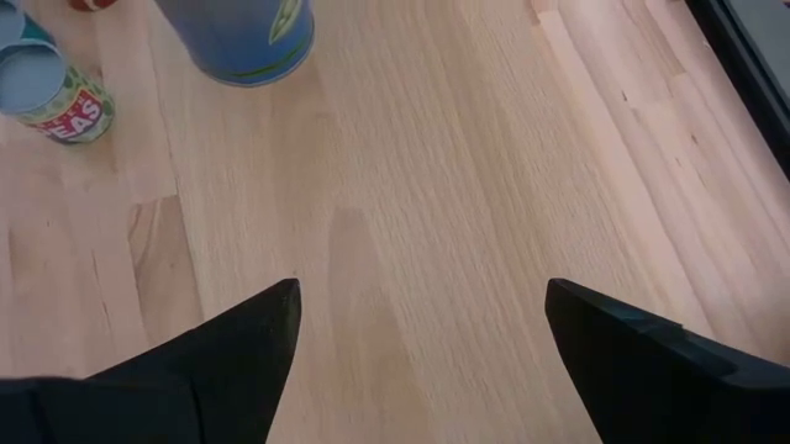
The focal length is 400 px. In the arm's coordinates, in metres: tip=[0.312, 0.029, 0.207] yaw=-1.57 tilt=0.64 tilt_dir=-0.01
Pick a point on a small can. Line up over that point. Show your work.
Small can: pixel (20, 28)
Where the gripper would land: (403, 324)
Error right in the image ≈ -0.327 m
Error up in the image ≈ 0.240 m
Image right, in the arm's axes = (cos(yaw), sin(yaw)) = (cos(-1.57), sin(-1.57)) = (0.001, -1.000)
Image up, in the arm's axes = (-sin(yaw), cos(yaw)) = (1.000, 0.001)
Move = error right · image right + error up · image up = -0.327 · (0.001, -1.000) + 0.240 · (1.000, 0.001) = (0.240, 0.327) m
Goal = tip + move = (0.312, 0.029) + (0.240, 0.327) = (0.552, 0.356) m
Distance to move = √(0.240² + 0.327²) = 0.406 m
Lined up before moving (within 0.02 m)? 0.406 ≥ 0.02, so no
